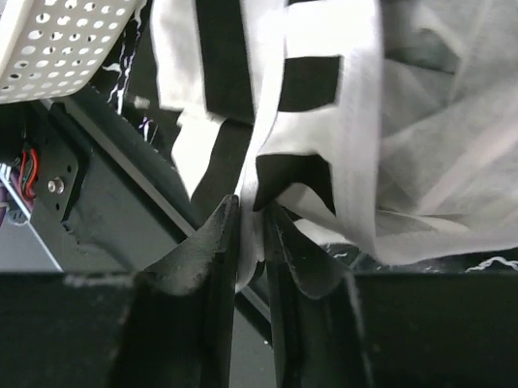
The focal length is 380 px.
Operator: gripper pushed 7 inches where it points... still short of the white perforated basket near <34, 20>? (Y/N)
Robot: N
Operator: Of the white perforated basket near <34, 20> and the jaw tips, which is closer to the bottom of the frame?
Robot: the jaw tips
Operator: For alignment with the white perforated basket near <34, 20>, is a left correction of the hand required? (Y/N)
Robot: Y
